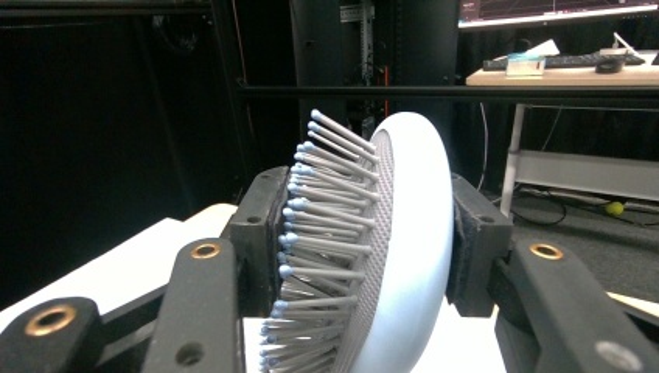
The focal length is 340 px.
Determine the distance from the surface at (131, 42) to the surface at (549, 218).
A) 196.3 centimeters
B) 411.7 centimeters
A) 196.3 centimeters

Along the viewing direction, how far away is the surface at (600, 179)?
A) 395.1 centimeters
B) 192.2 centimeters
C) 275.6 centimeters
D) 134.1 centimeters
D) 134.1 centimeters

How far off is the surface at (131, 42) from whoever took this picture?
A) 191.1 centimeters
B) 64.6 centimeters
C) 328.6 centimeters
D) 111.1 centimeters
D) 111.1 centimeters

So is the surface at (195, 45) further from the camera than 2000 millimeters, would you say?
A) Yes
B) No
B) No

